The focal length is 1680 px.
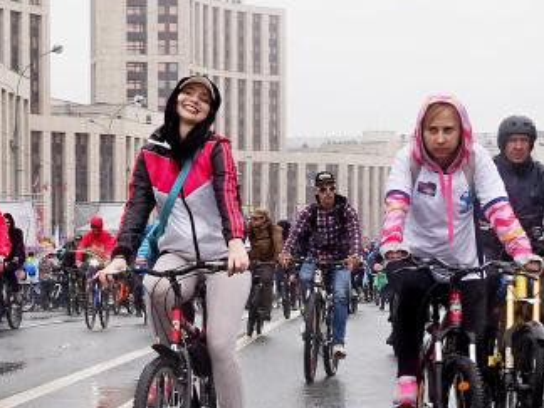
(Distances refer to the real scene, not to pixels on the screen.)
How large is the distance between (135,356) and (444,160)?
10332mm

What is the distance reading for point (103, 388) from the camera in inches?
507

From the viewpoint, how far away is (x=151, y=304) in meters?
6.75

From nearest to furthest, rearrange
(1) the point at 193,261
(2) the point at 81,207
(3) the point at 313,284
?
(1) the point at 193,261 → (3) the point at 313,284 → (2) the point at 81,207

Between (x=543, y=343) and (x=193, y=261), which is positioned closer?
(x=193, y=261)

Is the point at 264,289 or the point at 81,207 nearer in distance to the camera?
the point at 264,289

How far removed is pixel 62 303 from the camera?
42964mm

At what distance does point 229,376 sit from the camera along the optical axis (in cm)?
686

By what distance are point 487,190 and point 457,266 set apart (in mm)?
477

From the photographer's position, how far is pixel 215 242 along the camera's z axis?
271 inches

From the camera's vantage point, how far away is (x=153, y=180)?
686 centimetres

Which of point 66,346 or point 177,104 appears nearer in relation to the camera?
point 177,104

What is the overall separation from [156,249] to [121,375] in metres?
7.59

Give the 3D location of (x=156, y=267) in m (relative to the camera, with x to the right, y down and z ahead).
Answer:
(-0.47, 0.26, 6.83)

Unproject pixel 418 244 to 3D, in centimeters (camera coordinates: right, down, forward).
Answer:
(63, 17, 730)

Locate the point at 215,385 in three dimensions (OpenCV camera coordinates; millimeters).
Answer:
(-231, 747, 6894)

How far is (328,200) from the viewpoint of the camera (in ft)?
49.1

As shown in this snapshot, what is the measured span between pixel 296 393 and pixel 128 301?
20.0 m

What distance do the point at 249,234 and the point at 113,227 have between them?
3621cm

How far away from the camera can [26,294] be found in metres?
35.5

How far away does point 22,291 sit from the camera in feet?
112

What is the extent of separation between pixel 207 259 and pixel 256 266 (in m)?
10.6

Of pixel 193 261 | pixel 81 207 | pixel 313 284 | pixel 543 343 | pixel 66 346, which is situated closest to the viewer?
pixel 193 261
